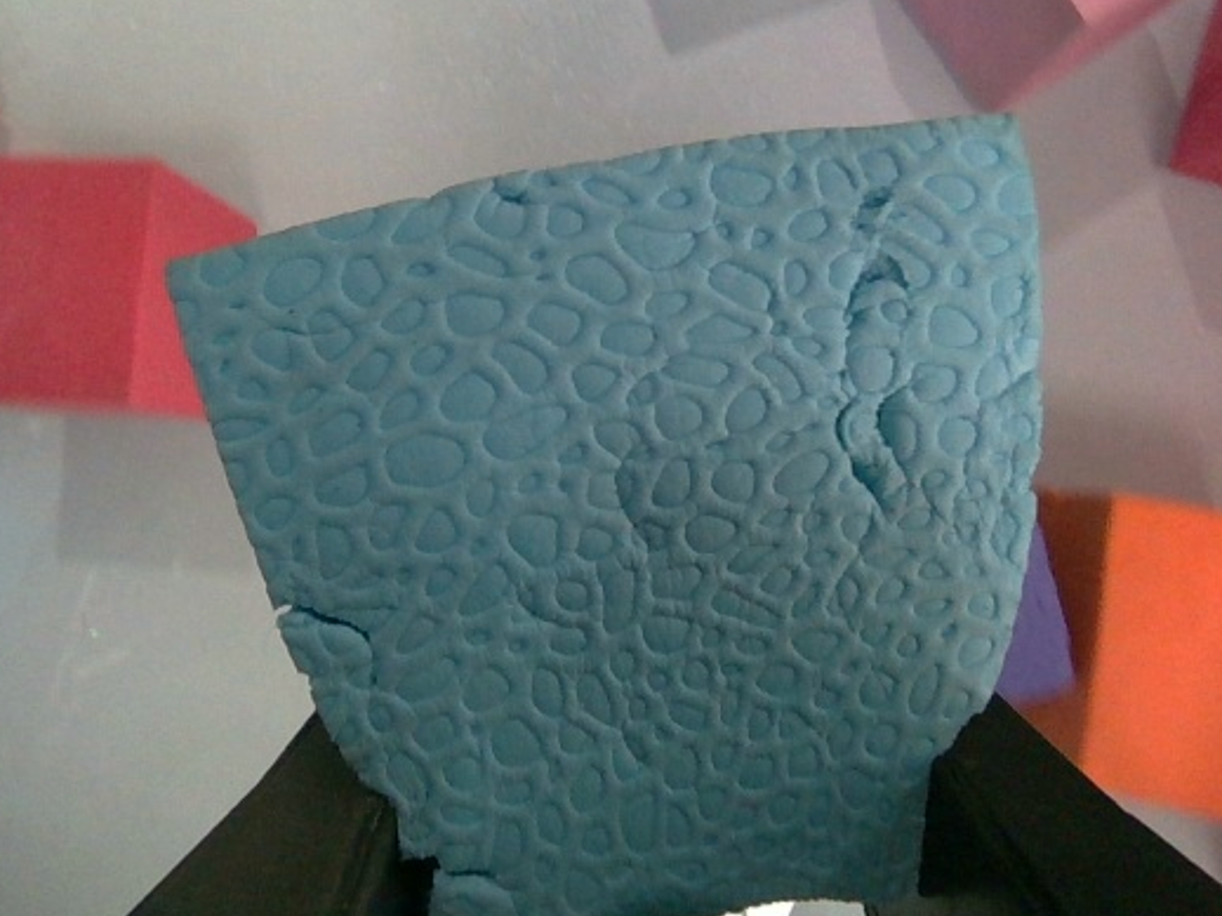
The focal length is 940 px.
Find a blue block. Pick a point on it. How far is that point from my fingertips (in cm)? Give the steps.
Where the fingertips would meet: at (641, 586), depth ≈ 10.0 cm
Blue block: at (632, 460), depth ≈ 6.6 cm
Ahead = object depth - fingertip depth = 6.6 - 10.0 = -3.4 cm
Right of the fingertips ≈ -0.3 cm
Down from the fingertips ≈ -1.7 cm
Straight-line distance = √(ahead² + right² + down²) = √((-3.4)² + (-0.3)² + (-1.7)²) = 3.8 cm
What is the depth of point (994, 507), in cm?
6.7
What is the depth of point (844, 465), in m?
0.07
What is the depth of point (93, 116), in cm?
27.7
